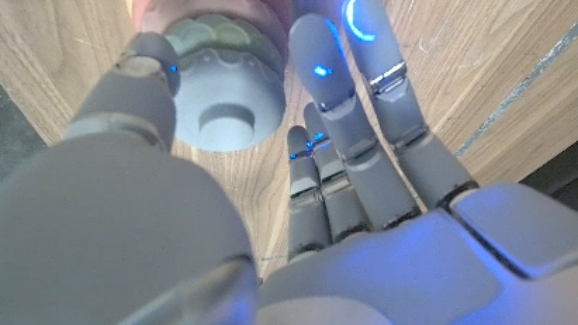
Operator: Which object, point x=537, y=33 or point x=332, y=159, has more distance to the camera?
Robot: Point x=537, y=33
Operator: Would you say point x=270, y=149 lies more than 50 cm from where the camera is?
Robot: No
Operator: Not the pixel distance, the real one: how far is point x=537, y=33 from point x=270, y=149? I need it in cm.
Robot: 28.4 cm
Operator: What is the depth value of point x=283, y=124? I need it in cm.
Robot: 31.9 cm
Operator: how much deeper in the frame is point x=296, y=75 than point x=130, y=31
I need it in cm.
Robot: 4.7 cm
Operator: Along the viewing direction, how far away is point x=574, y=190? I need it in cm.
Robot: 47.2 cm
